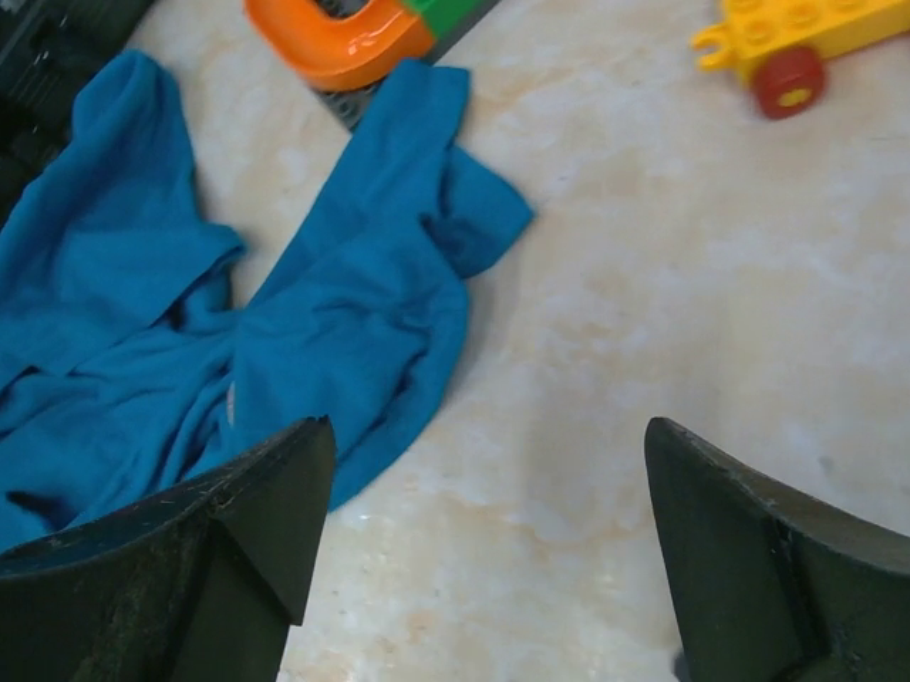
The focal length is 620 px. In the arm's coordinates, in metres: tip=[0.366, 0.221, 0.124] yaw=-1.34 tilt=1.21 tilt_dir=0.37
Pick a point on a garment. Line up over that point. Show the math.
Garment: pixel (91, 354)
Going straight down, the gripper lands at: (579, 475)
Gap right in the image: about -0.237 m
Gap up in the image: about 0.063 m
Image right, in the arm's axes = (cos(yaw), sin(yaw)) = (cos(-1.34), sin(-1.34)) = (0.229, -0.973)
Image up, in the arm's axes = (-sin(yaw), cos(yaw)) = (0.973, 0.229)
Move = gap right * image right + gap up * image up = -0.237 * (0.229, -0.973) + 0.063 * (0.973, 0.229) = (0.007, 0.245) m
Goal = tip + move = (0.366, 0.221) + (0.007, 0.245) = (0.373, 0.466) m
Length of the move = sqrt(0.007^2 + 0.245^2) = 0.245 m
Lined up already (within 0.02 m)? 0.245 >= 0.02, so no
